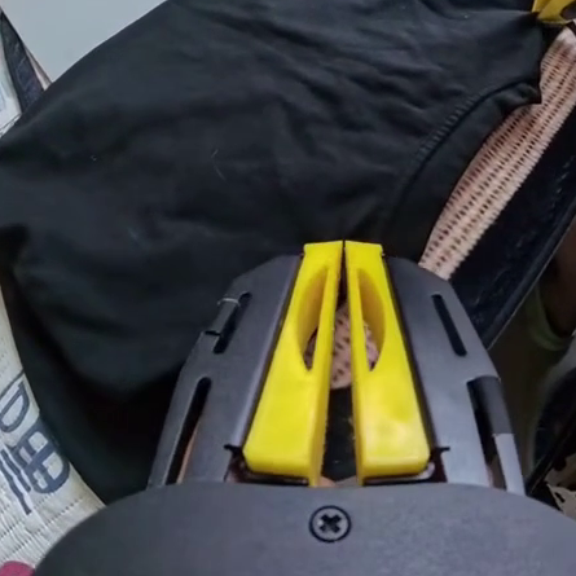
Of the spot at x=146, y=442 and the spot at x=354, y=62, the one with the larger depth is the spot at x=354, y=62.
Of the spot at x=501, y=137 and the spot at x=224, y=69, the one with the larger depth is the spot at x=224, y=69.
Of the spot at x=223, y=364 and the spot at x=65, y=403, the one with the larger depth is the spot at x=65, y=403.
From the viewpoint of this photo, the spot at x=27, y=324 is 23.3 cm away.
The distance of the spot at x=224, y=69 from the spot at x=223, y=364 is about 29.0 cm.
